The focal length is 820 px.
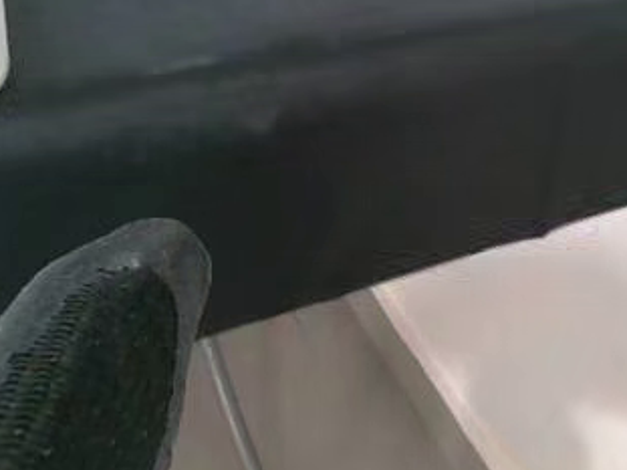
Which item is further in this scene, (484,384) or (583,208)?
(484,384)

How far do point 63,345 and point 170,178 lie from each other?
0.683 ft

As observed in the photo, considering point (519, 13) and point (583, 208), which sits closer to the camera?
point (519, 13)

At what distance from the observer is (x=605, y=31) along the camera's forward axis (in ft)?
1.157

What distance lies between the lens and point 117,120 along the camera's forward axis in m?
0.262

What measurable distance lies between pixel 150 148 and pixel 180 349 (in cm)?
18.4

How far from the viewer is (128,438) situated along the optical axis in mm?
80

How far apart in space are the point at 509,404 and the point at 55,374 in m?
0.843

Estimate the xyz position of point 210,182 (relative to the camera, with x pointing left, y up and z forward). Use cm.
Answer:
(3.5, 1.9, 28.8)

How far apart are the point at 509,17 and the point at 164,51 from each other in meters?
0.142

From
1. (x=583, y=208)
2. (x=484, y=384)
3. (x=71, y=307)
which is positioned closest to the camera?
(x=71, y=307)

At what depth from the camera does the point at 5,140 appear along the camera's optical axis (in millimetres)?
247

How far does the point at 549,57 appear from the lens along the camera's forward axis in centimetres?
33.8

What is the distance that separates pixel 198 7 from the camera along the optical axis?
0.958 feet

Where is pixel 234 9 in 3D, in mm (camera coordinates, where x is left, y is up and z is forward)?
(28, 81, 294)

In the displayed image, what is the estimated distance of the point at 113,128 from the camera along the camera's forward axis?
0.262 meters

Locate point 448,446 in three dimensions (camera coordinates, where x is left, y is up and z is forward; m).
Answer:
(-0.153, -0.235, 0.940)

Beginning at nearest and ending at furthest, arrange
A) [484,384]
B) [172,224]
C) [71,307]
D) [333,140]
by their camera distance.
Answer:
1. [71,307]
2. [172,224]
3. [333,140]
4. [484,384]

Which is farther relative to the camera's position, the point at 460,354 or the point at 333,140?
the point at 460,354

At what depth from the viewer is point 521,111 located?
345 mm

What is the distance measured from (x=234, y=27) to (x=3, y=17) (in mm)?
75

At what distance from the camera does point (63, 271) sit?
0.273 ft

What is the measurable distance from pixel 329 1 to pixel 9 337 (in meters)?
0.255
